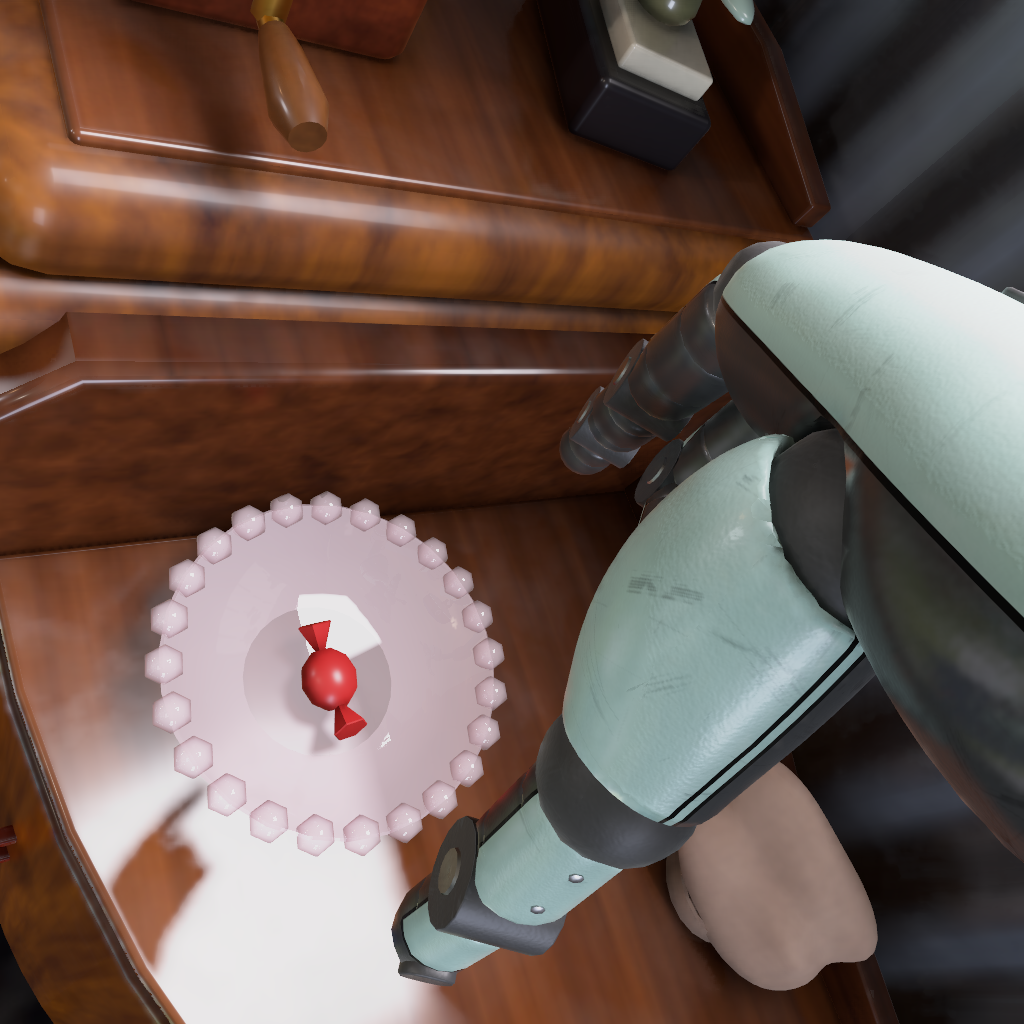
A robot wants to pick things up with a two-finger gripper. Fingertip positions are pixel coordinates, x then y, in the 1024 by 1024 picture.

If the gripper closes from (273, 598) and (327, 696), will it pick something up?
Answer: No

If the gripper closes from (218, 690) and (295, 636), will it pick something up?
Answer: No

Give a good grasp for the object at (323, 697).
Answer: [[280, 714], [360, 663]]

